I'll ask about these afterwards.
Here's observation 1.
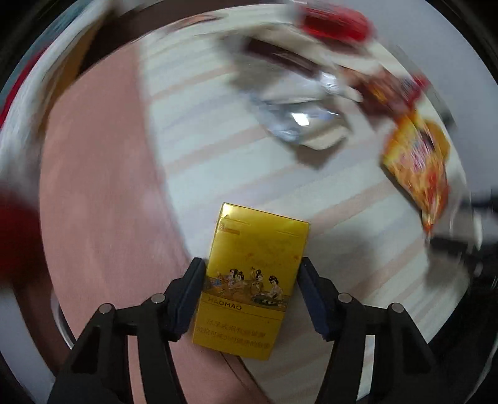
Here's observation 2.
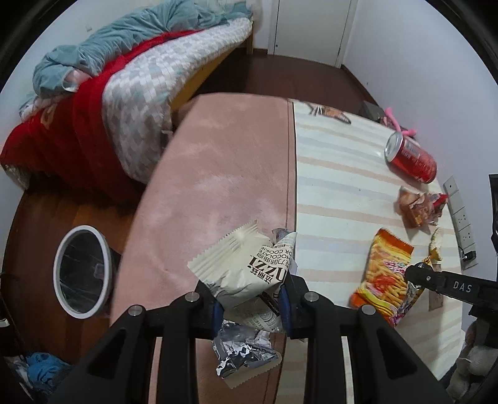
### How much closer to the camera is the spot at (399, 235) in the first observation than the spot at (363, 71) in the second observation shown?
118 cm.

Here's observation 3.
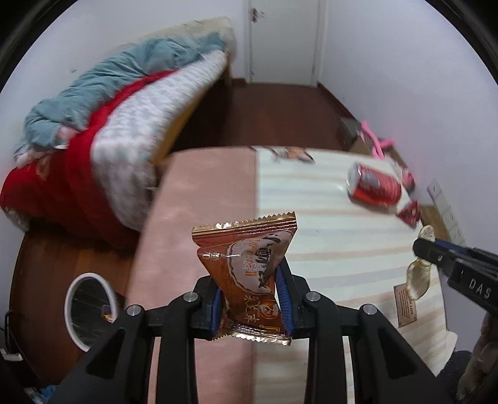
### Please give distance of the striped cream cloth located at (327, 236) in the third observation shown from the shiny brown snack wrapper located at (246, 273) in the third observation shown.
25 cm.

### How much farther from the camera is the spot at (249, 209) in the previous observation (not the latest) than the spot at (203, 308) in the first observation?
13 cm.

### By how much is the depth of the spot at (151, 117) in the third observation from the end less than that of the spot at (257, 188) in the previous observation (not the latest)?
11 cm.

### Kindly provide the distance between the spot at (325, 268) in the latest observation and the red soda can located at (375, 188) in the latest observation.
18 cm.

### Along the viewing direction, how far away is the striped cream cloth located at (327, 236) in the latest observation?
30 cm.

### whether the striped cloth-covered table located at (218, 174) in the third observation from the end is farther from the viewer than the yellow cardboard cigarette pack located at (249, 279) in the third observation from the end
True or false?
True.

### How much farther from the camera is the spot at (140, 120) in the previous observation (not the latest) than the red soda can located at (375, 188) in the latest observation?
6 cm.

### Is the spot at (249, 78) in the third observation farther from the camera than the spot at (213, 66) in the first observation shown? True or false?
True.

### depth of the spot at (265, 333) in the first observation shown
9 cm.

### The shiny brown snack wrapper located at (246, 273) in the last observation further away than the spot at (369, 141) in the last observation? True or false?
False.

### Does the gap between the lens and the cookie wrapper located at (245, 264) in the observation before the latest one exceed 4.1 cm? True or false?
True.

